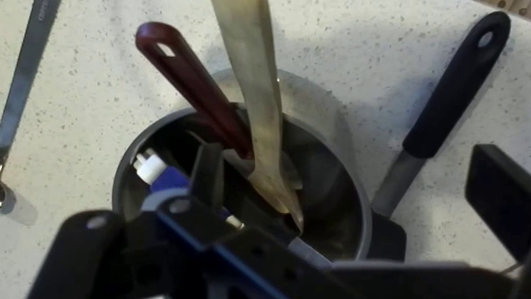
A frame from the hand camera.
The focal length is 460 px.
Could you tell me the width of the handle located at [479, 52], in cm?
About 3 cm

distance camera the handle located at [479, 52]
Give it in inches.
About 13 in

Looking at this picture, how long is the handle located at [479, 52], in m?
About 0.12 m

